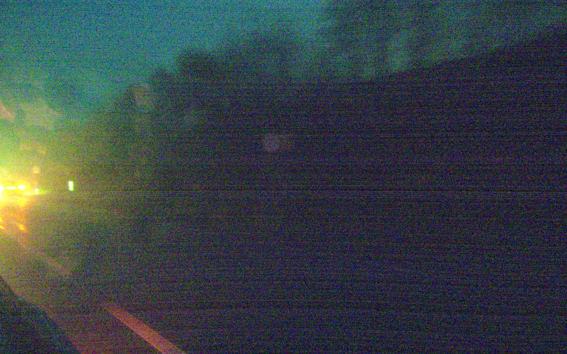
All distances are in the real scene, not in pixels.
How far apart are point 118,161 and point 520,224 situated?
96.7 ft

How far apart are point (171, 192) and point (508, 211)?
17360 mm

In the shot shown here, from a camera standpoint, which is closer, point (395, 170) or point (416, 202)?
point (416, 202)

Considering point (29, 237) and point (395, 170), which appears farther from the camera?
point (395, 170)

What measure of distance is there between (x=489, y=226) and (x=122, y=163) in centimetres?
2802

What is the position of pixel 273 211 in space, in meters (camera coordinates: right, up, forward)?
(-0.20, -1.31, 11.36)

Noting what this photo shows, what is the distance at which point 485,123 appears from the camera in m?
8.89

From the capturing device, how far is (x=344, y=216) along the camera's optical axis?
928 centimetres

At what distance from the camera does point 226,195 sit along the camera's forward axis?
48.8ft

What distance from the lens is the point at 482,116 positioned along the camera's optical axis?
32.2 ft

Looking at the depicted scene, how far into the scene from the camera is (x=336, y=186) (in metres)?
11.1

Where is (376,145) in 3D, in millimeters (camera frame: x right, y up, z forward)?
(3937, 1213, 11967)

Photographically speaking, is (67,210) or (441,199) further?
(67,210)

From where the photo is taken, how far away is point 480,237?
6671 millimetres

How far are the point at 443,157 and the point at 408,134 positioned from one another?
2.72 meters

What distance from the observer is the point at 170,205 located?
16506 mm

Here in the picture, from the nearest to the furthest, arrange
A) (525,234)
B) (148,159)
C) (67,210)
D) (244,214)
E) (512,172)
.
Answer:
(525,234) → (512,172) → (244,214) → (67,210) → (148,159)

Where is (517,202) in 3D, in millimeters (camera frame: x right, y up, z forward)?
(5755, -621, 7124)

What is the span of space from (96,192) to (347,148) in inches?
992

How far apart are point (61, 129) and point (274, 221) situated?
68.2 m

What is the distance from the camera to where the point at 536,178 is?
7460 millimetres

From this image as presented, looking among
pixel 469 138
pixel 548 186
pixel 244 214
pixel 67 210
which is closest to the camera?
pixel 548 186

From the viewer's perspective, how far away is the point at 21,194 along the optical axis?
24839 mm
